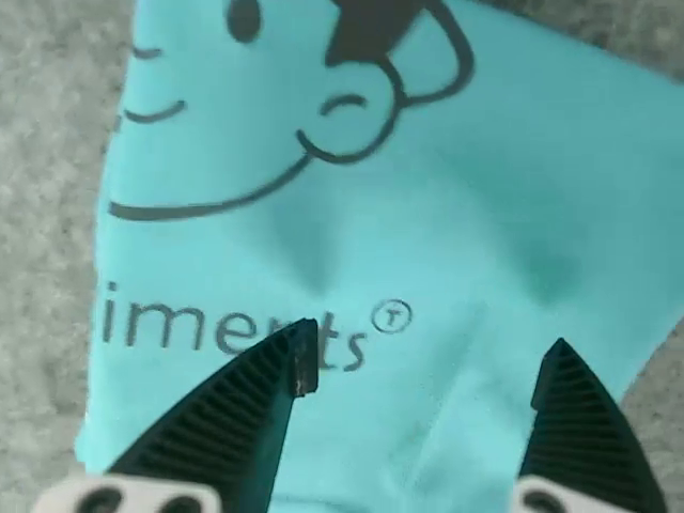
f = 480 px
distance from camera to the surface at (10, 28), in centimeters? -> 13.1 cm or so.
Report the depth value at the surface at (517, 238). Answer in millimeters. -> Depth: 136 mm.
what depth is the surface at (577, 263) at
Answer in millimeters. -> Looks like 142 mm.
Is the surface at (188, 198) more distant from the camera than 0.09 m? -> yes
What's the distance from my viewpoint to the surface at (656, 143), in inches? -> Maybe 5.2 in.
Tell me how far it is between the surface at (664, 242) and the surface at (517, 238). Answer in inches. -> I'd say 1.8 in.
